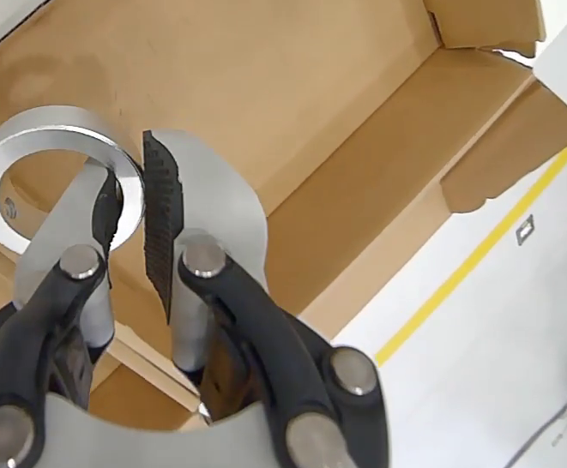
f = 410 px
Prompt: Find the depth of pixel (135, 23). Answer in millimeters.
Response: 193

Prompt: What's the depth of pixel (510, 364) in this frame? Answer in millimeters.
Response: 2692

Prompt: Quick check: how far is pixel (510, 364) from pixel (23, 25)? Answer in millimeters.
Response: 2966

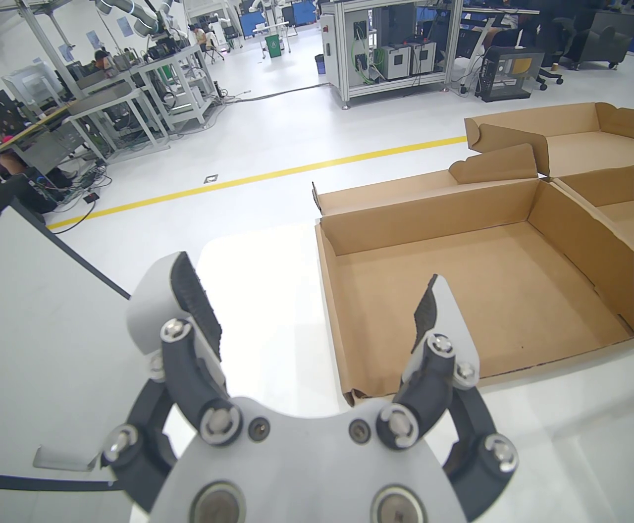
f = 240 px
Prompt: Find the depth of pixel (526, 334). Answer in millimeters.
Response: 241

Prompt: What's the depth of pixel (548, 125) in this frame? Answer in millimeters.
Response: 450

Prompt: Quick check: how far is pixel (521, 88) from pixel (417, 28)? Answer in millimeters.
Response: 1458

